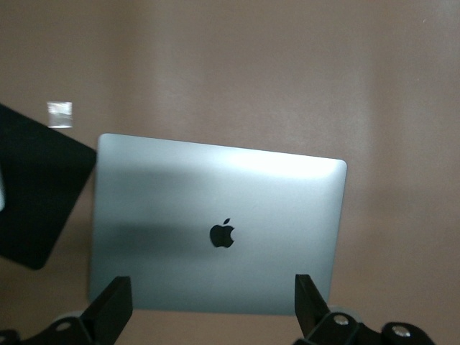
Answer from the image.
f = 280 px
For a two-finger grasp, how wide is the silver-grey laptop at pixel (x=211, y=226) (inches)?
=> 8.2 inches
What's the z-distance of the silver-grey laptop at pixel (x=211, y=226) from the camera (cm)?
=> 34.3 centimeters
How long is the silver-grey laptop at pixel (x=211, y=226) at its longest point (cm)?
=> 30.3 centimeters
